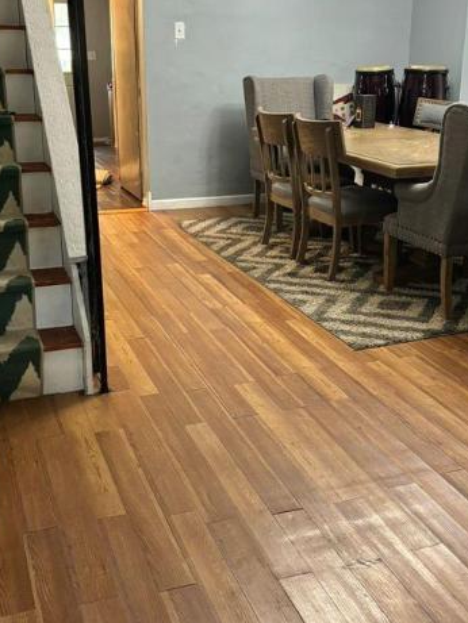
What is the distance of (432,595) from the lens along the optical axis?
1.90m

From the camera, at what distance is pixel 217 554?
205 cm

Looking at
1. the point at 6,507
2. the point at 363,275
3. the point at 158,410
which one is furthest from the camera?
the point at 363,275

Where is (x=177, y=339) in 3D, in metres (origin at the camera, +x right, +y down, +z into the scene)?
(-0.26, 0.13, 3.46)

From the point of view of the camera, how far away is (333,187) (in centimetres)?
409

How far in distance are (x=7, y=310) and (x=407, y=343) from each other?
5.73 ft

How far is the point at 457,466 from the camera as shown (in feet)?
8.06

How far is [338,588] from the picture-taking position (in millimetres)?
1921

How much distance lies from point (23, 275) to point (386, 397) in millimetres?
1479

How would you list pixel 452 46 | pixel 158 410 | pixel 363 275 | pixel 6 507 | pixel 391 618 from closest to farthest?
pixel 391 618
pixel 6 507
pixel 158 410
pixel 363 275
pixel 452 46

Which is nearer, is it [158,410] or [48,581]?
[48,581]

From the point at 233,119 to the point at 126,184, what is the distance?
1.23 m

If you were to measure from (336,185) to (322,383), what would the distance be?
1.42 m

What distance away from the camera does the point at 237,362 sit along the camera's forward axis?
323cm

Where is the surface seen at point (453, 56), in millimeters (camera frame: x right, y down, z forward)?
(1747, -2033, 5835)

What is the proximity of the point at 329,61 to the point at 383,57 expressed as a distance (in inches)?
20.7

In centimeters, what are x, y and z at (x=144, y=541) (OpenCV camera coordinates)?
(-25, 63, 210)

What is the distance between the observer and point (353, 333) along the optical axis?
352 cm

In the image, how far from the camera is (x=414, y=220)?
3717 millimetres

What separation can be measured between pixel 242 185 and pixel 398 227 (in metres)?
2.63

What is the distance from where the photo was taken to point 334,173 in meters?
4.00

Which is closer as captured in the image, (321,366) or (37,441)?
(37,441)

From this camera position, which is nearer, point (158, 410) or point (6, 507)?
point (6, 507)
